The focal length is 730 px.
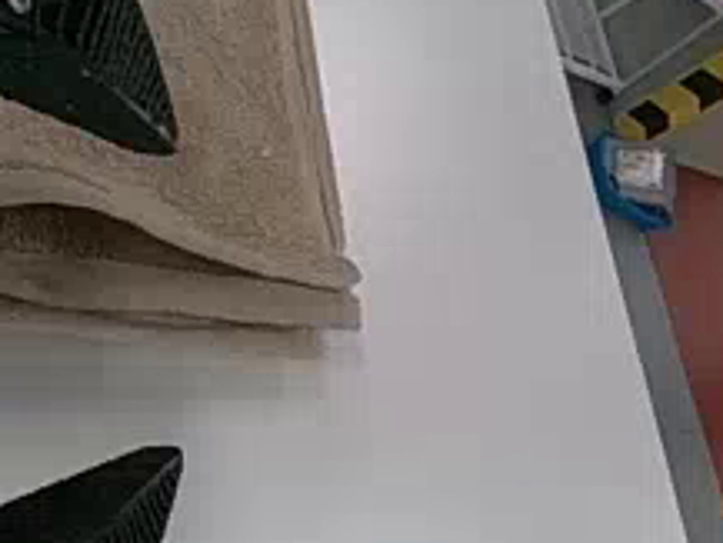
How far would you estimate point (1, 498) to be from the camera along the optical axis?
0.751ft

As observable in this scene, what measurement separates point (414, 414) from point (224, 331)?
9.7cm

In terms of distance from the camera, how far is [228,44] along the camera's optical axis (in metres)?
0.302

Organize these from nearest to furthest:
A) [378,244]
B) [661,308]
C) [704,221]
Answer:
[378,244], [661,308], [704,221]

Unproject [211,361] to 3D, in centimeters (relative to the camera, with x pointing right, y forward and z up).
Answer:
(-5.6, 28.4, -3.5)

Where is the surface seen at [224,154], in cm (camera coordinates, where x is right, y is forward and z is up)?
(-5.0, 28.3, 4.4)

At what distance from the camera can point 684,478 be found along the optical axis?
6.128 ft

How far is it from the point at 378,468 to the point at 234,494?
6.6 centimetres

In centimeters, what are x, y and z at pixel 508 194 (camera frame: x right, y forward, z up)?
(8.9, 42.9, 4.6)

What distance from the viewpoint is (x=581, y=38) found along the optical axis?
217.7 centimetres

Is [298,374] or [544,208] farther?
[544,208]

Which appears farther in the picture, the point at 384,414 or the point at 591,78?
the point at 591,78

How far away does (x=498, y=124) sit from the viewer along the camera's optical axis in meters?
0.448

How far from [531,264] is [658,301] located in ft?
6.139

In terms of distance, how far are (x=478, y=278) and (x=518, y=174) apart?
0.089m

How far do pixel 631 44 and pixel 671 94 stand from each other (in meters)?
0.216

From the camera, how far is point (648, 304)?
81.03 inches

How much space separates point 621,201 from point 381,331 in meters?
1.875

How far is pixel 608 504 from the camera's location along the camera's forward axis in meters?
0.379

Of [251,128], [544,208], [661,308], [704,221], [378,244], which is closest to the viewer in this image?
[251,128]

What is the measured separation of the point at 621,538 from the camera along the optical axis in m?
0.375

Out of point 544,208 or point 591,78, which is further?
point 591,78

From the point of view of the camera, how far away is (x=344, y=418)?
0.309 meters
